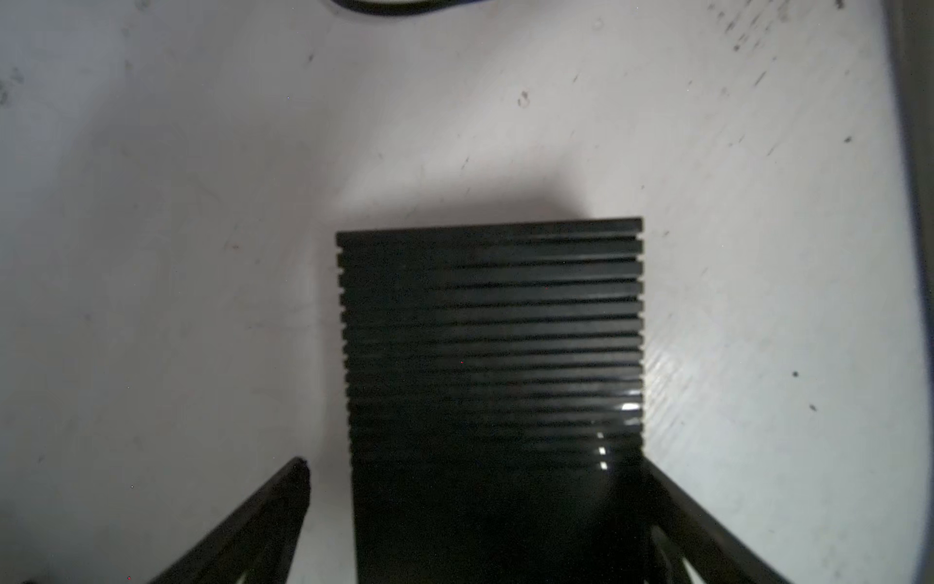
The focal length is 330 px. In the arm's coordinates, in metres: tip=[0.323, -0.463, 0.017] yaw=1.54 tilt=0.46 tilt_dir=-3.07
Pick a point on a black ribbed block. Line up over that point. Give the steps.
Black ribbed block: at (494, 323)
Where the gripper would land: (462, 474)
Gap right in the picture ≈ 0.008 m
Gap up in the picture ≈ 0.043 m
Picture right, in the arm's axes = (cos(yaw), sin(yaw)) = (cos(1.54), sin(1.54)) = (0.031, 1.000)
Picture up, in the arm's axes = (-sin(yaw), cos(yaw)) = (-1.000, 0.031)
Move = gap right × picture right + gap up × picture up = 0.008 × (0.031, 1.000) + 0.043 × (-1.000, 0.031) = (-0.043, 0.009) m
Goal = tip + move = (0.323, -0.463) + (-0.043, 0.009) = (0.280, -0.454) m
Length of the move = √((-0.043)² + 0.009²) = 0.044 m
Lined up before the move (within 0.02 m)? 0.044 ≥ 0.02, so no
